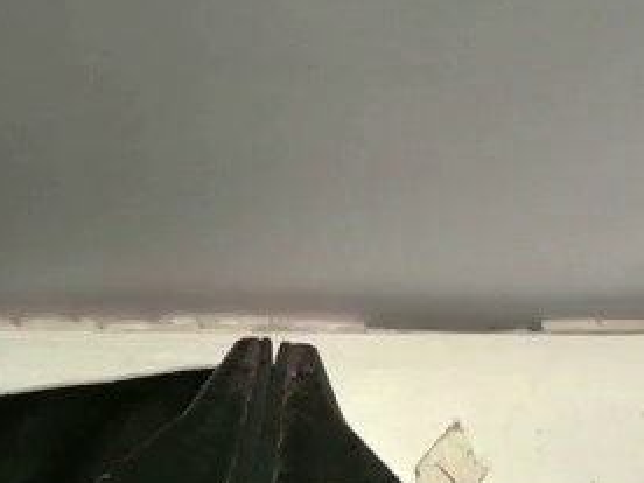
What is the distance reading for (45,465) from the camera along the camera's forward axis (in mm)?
268

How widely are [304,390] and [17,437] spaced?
0.180 m

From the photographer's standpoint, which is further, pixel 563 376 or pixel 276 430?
pixel 563 376

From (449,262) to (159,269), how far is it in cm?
9.5

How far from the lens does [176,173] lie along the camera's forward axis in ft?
0.761

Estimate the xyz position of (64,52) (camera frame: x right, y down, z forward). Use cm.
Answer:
(-5.2, -3.8, 18.4)

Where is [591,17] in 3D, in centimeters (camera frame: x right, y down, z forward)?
(5.6, -4.7, 19.3)

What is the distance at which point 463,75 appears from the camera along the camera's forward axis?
8.15 inches

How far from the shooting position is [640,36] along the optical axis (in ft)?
0.662

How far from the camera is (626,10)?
7.57 inches

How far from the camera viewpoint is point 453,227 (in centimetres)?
28.0

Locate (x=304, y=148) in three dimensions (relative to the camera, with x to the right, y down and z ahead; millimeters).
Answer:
(-4, -23, 228)

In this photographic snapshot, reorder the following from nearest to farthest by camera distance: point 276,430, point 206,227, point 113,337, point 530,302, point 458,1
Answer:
1. point 276,430
2. point 458,1
3. point 206,227
4. point 113,337
5. point 530,302

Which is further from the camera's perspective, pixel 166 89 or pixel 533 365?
pixel 533 365

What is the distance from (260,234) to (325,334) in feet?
0.219

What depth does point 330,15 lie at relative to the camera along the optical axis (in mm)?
182

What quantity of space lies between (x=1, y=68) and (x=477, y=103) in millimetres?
107

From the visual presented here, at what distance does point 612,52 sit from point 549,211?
78mm

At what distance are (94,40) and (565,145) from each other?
12.6cm

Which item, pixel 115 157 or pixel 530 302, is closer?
pixel 115 157

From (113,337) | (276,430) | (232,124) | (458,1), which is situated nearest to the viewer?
(276,430)

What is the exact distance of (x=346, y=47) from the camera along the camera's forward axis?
0.193m

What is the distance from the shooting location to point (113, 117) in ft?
0.678
